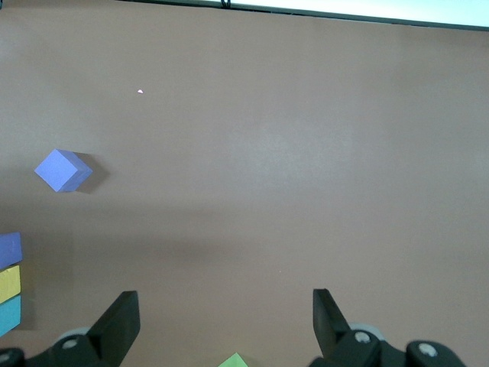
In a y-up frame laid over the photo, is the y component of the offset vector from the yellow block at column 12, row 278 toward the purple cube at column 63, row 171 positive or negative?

positive

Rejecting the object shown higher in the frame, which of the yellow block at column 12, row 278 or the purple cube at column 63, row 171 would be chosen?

the yellow block

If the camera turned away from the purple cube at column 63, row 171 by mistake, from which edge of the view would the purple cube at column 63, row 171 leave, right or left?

left

